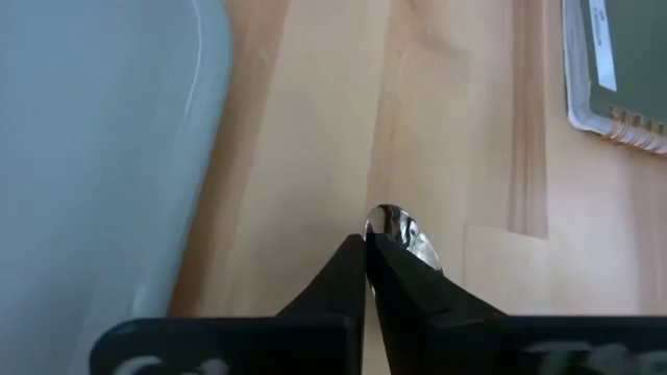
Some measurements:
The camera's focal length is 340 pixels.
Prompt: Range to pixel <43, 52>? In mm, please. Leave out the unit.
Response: 108

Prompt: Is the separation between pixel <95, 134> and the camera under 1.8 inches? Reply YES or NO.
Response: NO.

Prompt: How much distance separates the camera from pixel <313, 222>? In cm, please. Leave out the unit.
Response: 12.2

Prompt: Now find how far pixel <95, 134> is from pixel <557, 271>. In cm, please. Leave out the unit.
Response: 18.5

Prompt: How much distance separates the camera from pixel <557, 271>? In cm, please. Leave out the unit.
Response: 14.6

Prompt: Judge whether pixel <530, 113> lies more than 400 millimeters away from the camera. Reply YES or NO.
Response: NO.

